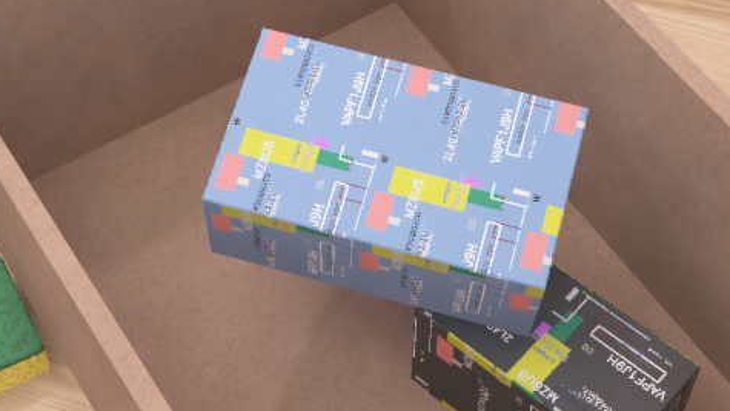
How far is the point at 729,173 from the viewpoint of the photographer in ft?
2.26

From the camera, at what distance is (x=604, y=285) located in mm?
818

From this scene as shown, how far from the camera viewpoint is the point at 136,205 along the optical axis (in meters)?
0.85

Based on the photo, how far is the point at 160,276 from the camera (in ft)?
2.70

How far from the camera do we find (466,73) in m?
0.89

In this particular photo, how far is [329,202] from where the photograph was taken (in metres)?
0.67

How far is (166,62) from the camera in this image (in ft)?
2.79
